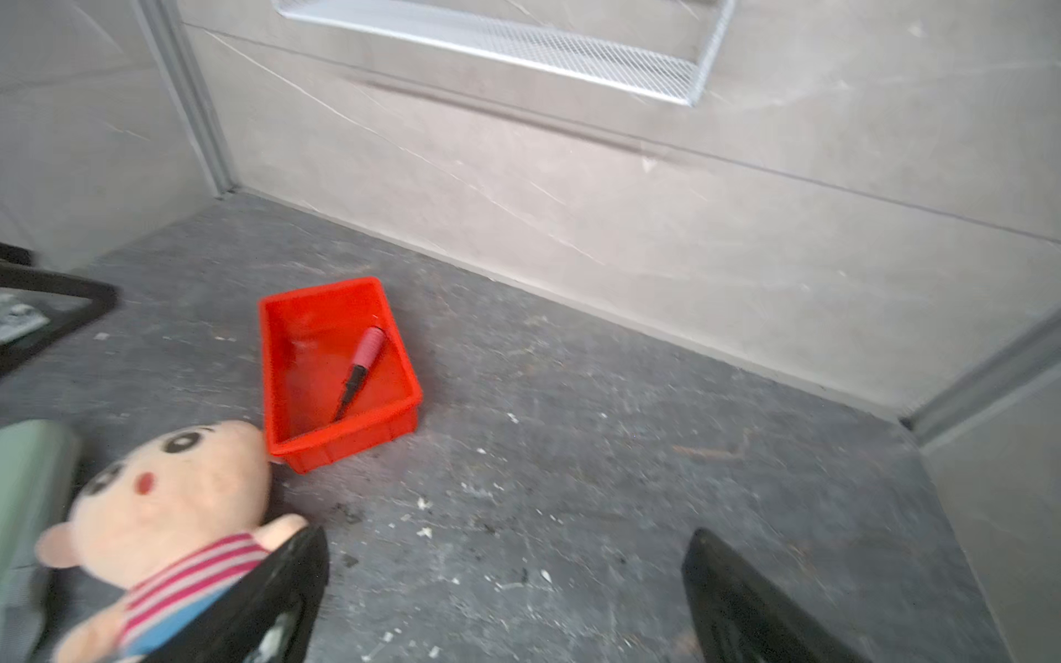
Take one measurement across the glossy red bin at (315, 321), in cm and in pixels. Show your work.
Real size ≈ 19.0 cm
Edge pixels: (297, 290), (357, 452)
Size in the image = √((357 - 297)² + (452 - 290)²) = 173 px
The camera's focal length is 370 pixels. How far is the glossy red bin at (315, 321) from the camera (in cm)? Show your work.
Depth = focal length · real size / size in the image = 370 · 19.0 / 173 = 40.6 cm
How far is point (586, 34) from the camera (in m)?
0.399
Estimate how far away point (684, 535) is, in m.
0.353
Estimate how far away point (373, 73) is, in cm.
50.8
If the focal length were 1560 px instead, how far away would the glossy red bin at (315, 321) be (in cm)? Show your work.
Depth = focal length · real size / size in the image = 1560 · 19.0 / 173 = 171.3 cm
